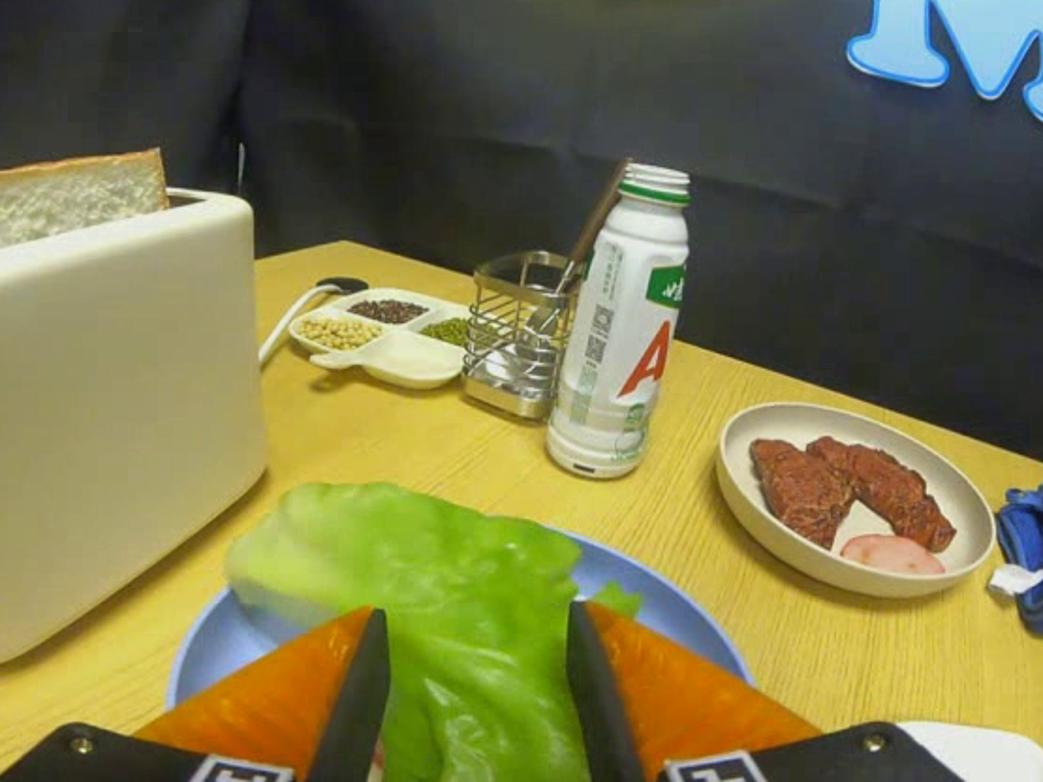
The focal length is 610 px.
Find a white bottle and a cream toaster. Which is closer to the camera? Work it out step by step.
White bottle: pixel (619, 320), depth ~ 31.8 cm
Cream toaster: pixel (8, 440), depth ~ 15.1 cm
Depths: 15.1 < 31.8
Closer: cream toaster
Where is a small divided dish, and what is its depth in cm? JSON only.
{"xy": [382, 344], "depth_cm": 47.1}
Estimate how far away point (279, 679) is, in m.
0.102
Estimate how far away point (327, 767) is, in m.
0.073
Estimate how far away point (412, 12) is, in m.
0.645
